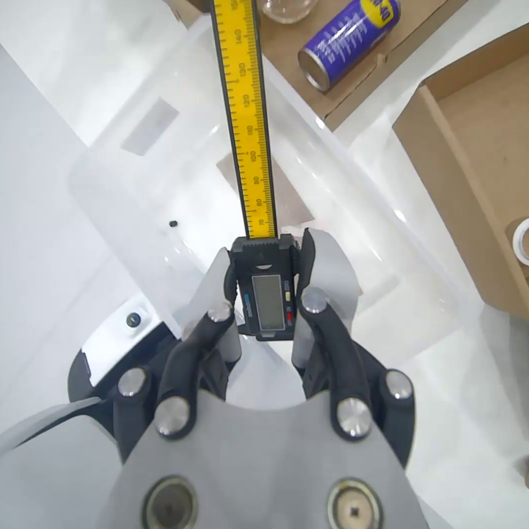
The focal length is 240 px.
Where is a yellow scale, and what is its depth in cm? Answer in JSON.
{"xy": [234, 17], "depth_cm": 8.2}
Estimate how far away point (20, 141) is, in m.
1.201
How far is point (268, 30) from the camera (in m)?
0.255
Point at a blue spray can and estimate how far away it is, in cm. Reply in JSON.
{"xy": [362, 22], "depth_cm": 19.9}
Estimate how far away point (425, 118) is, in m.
0.188
